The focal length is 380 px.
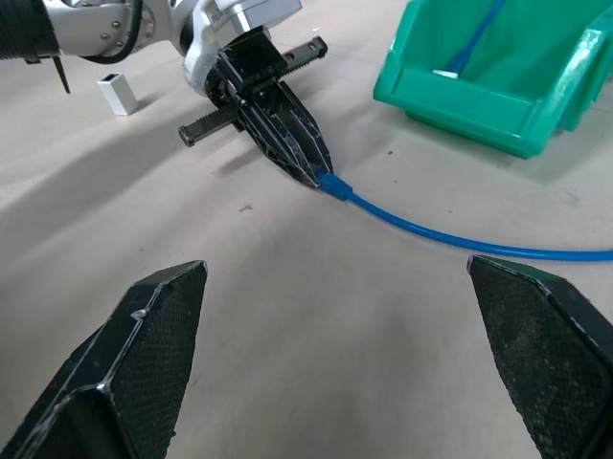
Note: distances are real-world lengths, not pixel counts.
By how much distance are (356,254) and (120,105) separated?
0.950 feet

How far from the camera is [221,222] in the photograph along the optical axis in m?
0.23

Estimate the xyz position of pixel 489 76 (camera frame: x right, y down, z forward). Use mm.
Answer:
(149, -121, 291)

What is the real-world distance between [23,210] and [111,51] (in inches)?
5.45

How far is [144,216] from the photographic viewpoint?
0.25 meters

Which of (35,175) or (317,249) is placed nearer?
(317,249)

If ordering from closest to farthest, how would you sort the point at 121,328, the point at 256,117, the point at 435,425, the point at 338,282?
the point at 121,328, the point at 435,425, the point at 338,282, the point at 256,117

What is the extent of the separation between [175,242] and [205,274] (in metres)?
0.14

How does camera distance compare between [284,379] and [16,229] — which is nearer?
[284,379]

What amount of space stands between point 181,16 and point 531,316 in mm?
292

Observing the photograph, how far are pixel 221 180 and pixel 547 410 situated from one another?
0.758 ft

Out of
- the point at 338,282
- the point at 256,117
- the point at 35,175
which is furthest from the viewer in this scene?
the point at 35,175

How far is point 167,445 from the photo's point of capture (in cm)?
7.2

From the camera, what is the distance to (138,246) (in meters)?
0.23

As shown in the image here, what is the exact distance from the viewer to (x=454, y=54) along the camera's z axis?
0.910 feet

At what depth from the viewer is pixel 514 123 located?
205mm

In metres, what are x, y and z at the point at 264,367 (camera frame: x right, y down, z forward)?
(-0.015, 0.060, 0.163)

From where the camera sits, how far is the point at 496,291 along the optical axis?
8.8 cm

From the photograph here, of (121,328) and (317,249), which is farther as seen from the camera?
(317,249)

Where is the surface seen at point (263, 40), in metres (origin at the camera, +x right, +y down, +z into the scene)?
(-0.024, -0.127, 0.251)

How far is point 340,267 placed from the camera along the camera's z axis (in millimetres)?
193

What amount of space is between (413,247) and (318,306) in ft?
0.19

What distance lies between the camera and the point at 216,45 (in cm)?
23.6
